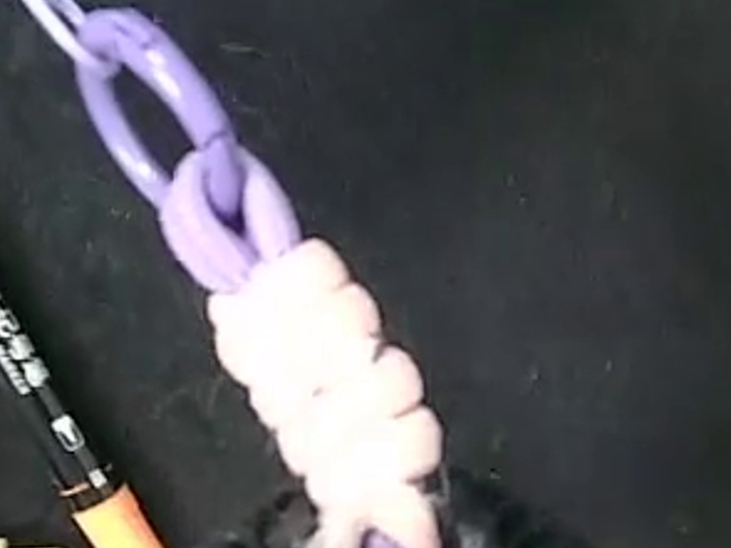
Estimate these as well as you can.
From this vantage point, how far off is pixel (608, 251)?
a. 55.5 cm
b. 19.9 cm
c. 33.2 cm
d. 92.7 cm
b
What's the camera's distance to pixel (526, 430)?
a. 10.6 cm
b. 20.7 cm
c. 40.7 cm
b
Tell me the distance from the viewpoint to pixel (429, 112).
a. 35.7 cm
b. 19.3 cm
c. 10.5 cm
b
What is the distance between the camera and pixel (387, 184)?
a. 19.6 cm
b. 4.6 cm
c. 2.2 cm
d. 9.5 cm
a
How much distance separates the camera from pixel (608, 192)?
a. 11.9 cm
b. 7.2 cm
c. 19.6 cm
c
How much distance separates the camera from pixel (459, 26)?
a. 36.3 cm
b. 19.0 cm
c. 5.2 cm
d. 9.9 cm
b
